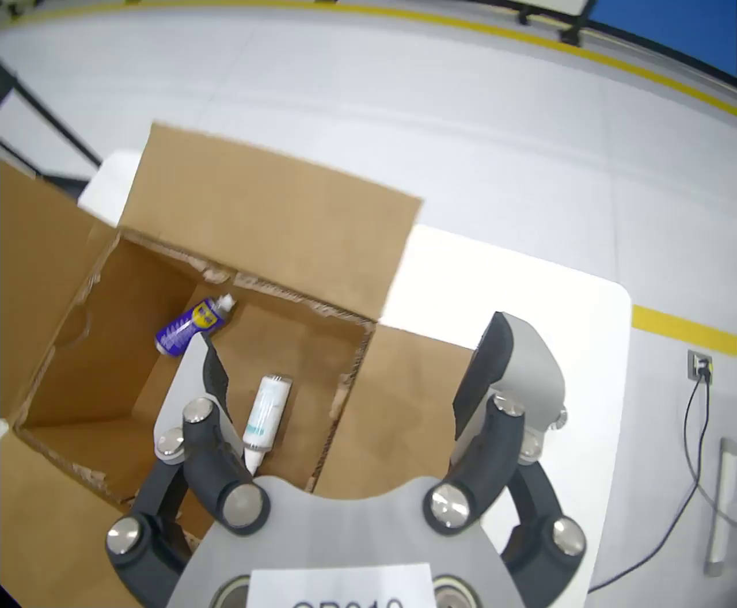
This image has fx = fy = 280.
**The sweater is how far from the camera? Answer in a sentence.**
I can't tell, because I don't see any sweater.

